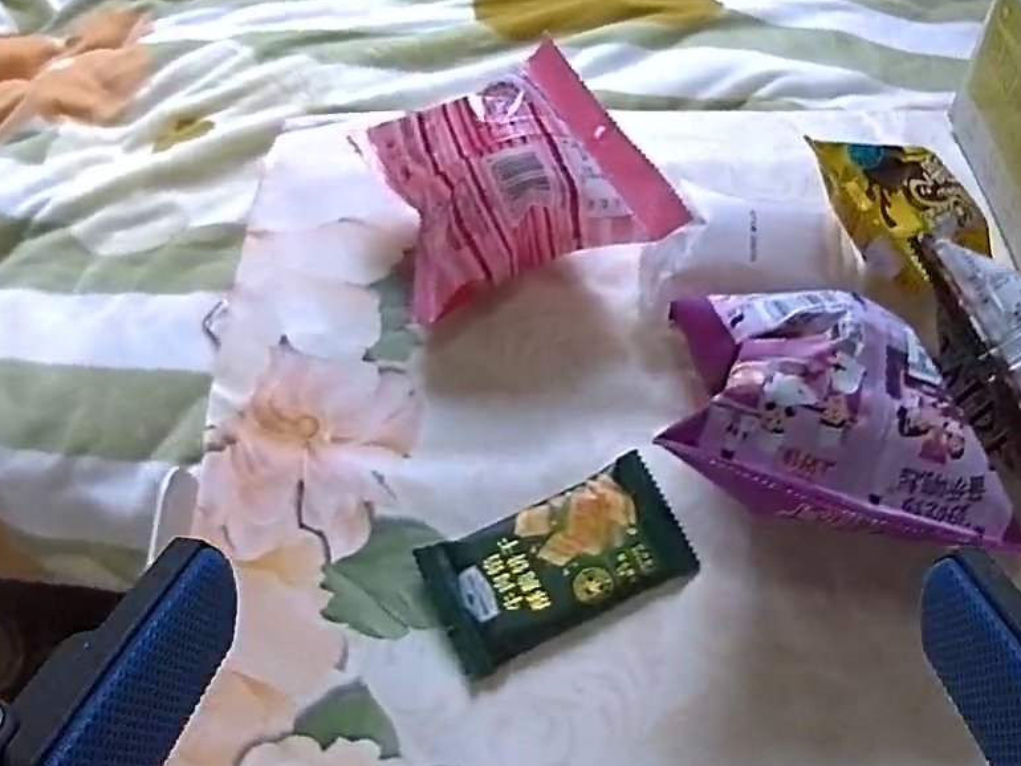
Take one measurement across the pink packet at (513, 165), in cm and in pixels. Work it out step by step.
Actual span ≈ 8.3 cm
Edge pixels: (485, 88), (549, 261)
Apparent span = √((549 - 485)² + (261 - 88)²) = 184 px
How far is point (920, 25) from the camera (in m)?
0.876
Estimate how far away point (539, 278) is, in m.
0.381
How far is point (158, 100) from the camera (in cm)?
72.2
